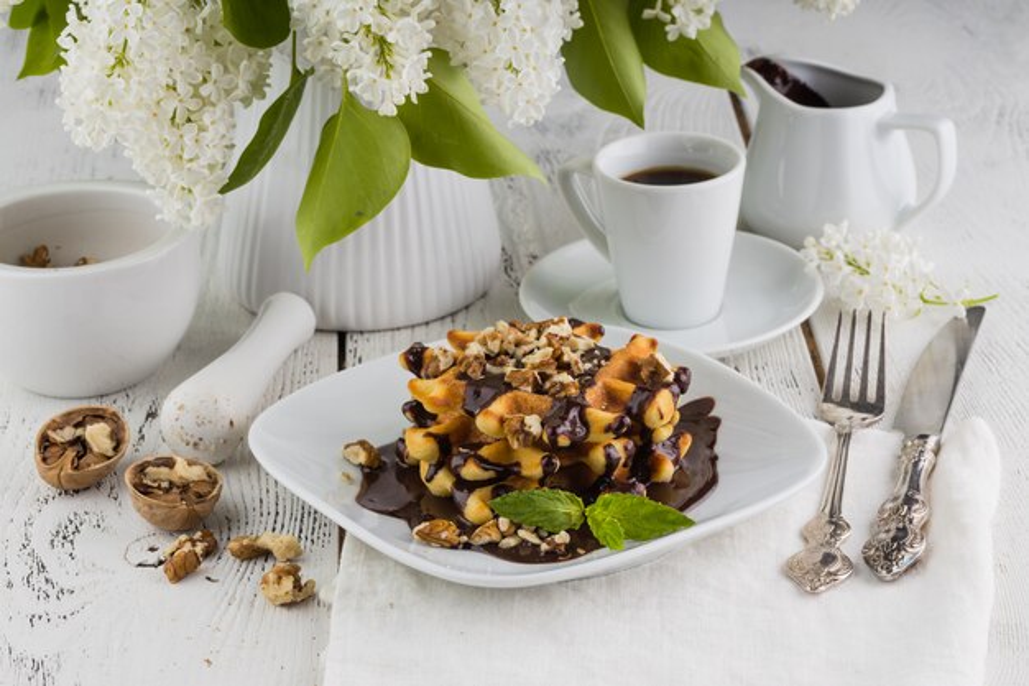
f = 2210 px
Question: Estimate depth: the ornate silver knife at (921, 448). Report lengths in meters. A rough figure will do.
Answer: 0.86 m

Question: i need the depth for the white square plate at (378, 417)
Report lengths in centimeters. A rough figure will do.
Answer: 88 cm

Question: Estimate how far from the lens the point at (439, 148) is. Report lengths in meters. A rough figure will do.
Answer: 0.87 m

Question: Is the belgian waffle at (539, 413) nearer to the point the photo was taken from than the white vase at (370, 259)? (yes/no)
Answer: yes

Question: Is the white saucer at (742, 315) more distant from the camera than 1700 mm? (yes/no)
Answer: no

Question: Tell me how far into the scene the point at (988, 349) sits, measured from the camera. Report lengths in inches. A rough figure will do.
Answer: 38 in

